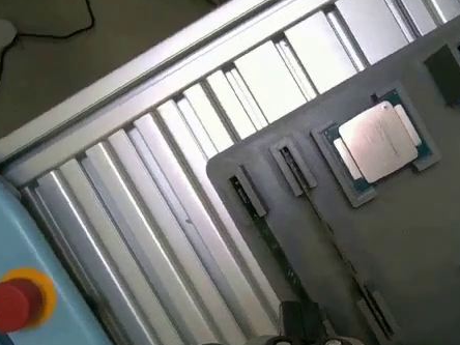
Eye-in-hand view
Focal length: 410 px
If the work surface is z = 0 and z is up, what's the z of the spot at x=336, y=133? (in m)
0.019

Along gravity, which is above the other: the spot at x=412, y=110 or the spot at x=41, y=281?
spot at x=41, y=281

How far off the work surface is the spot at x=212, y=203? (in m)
0.000

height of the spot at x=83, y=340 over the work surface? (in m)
0.041

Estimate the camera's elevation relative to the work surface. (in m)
0.280

